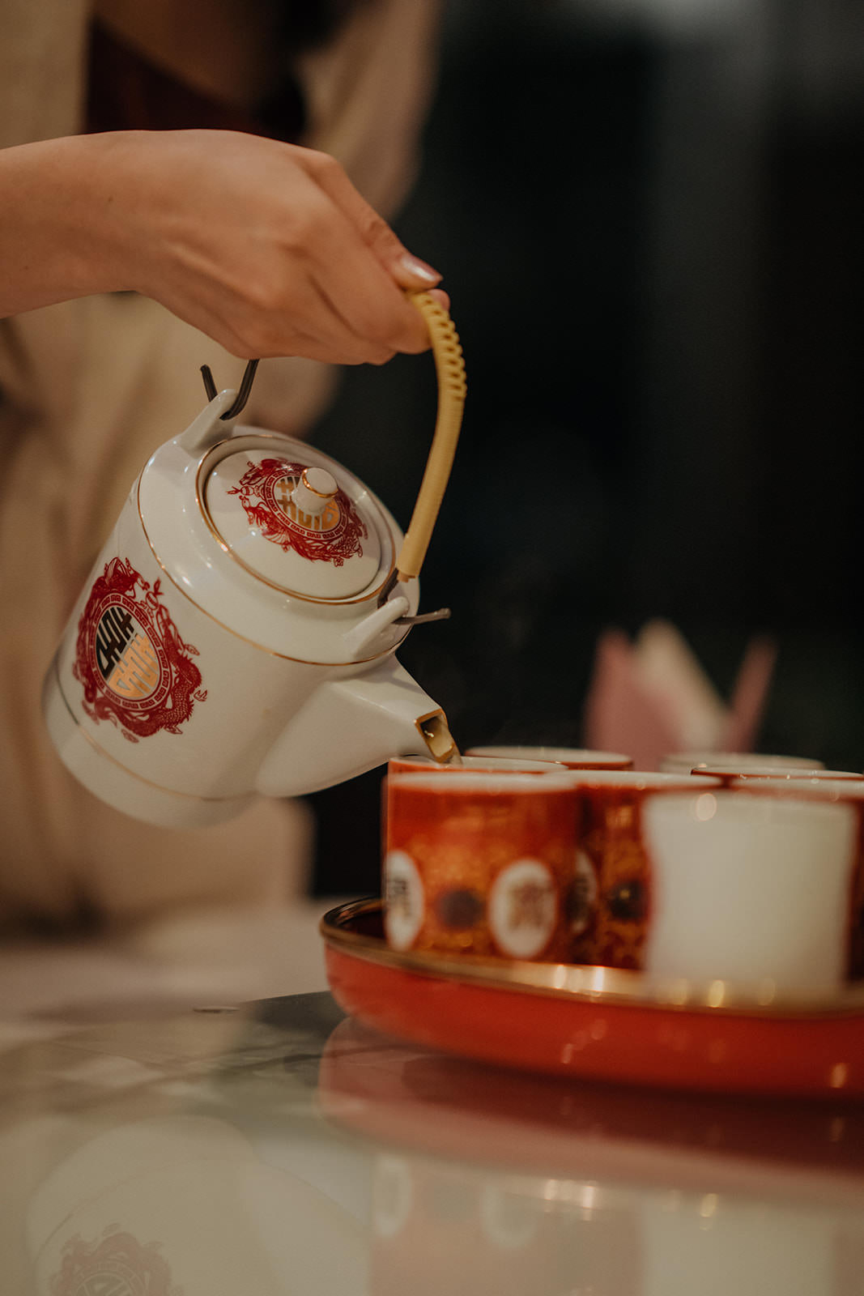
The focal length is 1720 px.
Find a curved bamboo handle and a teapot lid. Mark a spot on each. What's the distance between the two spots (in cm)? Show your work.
Curved bamboo handle: pixel (440, 436), depth ≈ 60.9 cm
Teapot lid: pixel (297, 522), depth ≈ 62.4 cm
Difference across the image ≈ 6.0 cm
Depth difference = 62.4 - 60.9 = 1.5 cm
Straight-line distance = √(difference across the image² + depth difference²) = √(6.0² + 1.5²) = 6.2 cm
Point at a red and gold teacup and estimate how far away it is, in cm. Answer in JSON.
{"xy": [618, 863], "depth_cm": 58.7}
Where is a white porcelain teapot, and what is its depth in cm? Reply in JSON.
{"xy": [241, 630], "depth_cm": 59.8}
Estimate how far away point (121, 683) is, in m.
0.632
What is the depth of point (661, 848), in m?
0.560
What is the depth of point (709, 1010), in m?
0.527
